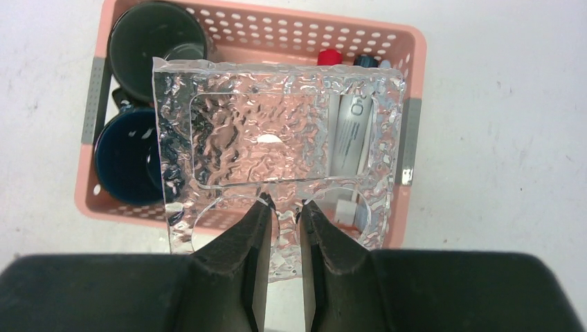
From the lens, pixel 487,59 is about 35.3 cm away.
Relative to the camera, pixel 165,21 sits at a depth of 27.4 cm.
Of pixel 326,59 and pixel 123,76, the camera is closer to pixel 123,76.
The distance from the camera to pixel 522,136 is 35.2 cm.
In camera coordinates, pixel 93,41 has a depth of 35.2 cm.
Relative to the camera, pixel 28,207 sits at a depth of 34.8 cm.
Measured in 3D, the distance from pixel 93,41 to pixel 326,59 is 27.6 cm.
